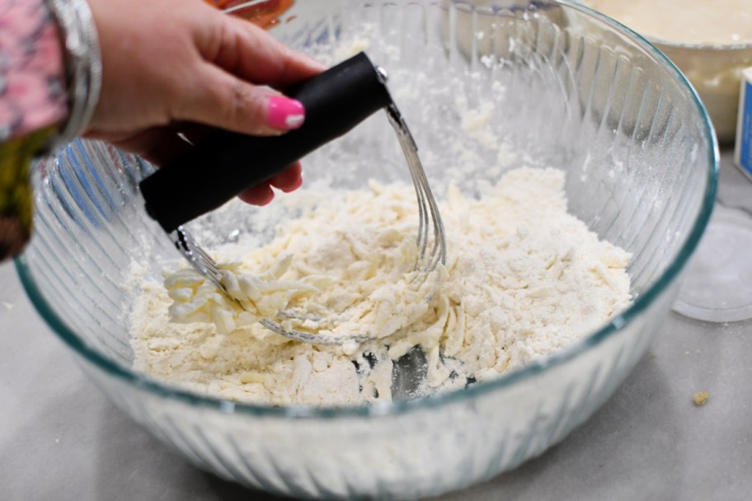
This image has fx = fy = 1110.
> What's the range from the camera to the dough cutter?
The estimated depth of the dough cutter from the camera is 425 mm.
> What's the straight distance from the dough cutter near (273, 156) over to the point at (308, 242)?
The actual distance between the dough cutter near (273, 156) and the point at (308, 242) is close to 102 mm.
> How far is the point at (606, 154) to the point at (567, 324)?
Measured point to point, the point at (606, 154) and the point at (567, 324) are 104 mm apart.
